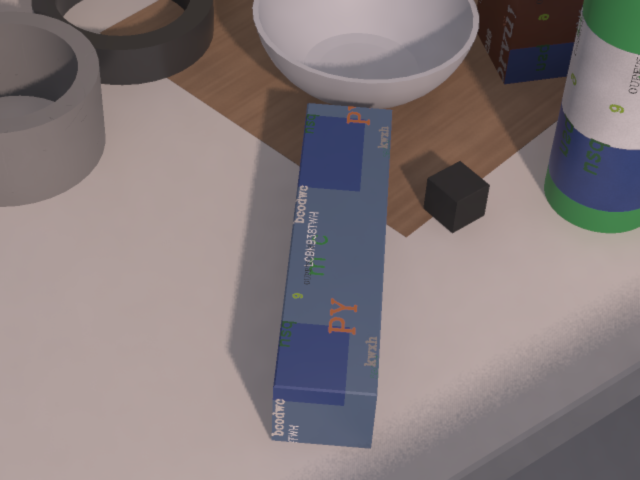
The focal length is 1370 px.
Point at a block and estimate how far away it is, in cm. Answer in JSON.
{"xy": [456, 196], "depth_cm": 66.7}
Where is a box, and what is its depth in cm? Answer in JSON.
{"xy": [334, 281], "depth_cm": 60.3}
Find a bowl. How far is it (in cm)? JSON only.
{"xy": [366, 46], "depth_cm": 77.7}
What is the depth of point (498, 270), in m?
0.665
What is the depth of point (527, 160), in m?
0.722
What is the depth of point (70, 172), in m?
0.685
